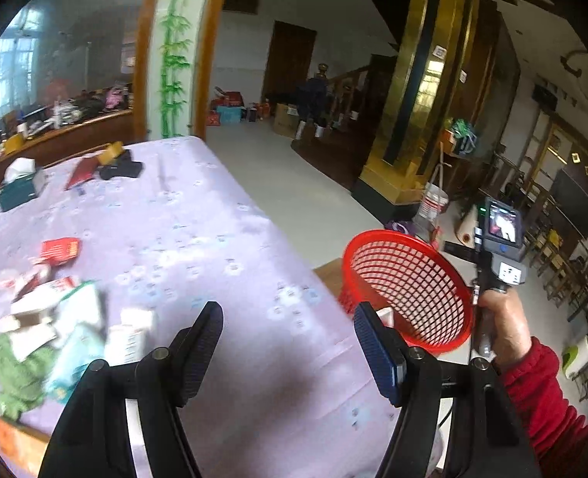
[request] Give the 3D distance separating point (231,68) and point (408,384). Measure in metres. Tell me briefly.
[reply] Best guess: 4.69 meters.
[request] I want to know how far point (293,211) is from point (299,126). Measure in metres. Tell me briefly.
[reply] 1.92 meters or so.
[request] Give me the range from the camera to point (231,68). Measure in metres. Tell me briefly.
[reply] 3.37 meters from the camera.
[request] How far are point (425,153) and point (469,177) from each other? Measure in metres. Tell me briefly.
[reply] Roughly 2.00 meters.
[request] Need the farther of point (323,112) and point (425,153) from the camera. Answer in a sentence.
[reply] Point (323,112) is further.
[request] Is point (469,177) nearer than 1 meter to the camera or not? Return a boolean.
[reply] False
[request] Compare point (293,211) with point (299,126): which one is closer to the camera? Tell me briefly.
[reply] Going with point (293,211).
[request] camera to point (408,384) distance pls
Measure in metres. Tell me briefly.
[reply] Estimated at 0.06 meters.
